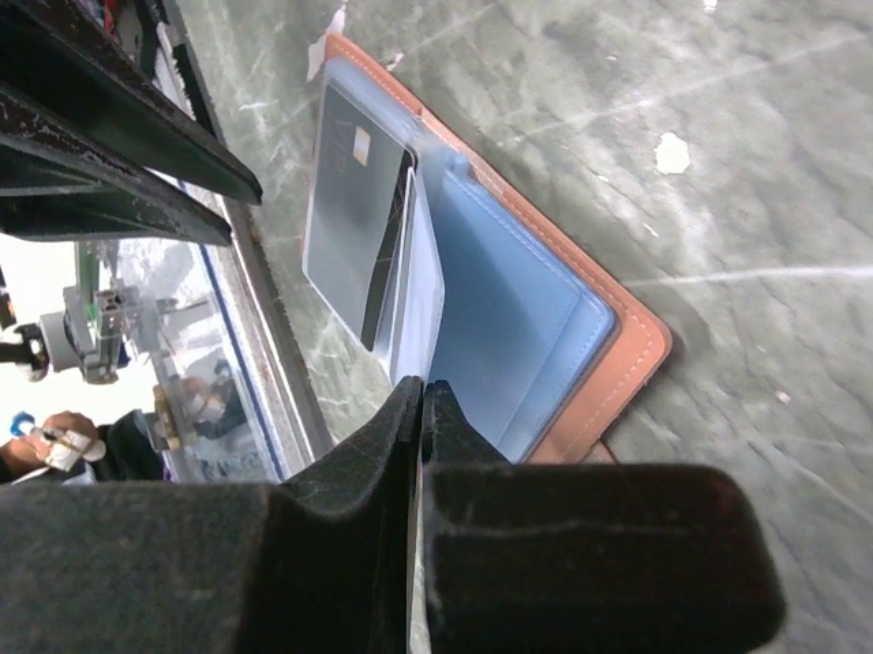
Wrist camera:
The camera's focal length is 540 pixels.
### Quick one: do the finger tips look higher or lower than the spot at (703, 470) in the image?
higher

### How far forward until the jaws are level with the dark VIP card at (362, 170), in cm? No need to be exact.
7 cm

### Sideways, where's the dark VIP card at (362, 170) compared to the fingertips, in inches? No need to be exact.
1 in left

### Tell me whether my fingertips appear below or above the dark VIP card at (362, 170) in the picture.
below

